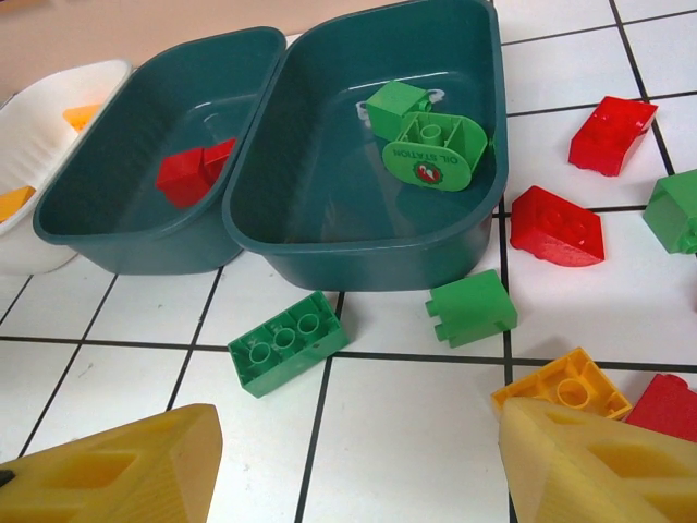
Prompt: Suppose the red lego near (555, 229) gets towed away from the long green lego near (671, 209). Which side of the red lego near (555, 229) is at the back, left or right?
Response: Right

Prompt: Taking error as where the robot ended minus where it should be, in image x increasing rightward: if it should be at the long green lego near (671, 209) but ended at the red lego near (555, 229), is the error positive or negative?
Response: Negative

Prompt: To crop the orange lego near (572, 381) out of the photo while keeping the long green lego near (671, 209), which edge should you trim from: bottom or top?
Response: Bottom

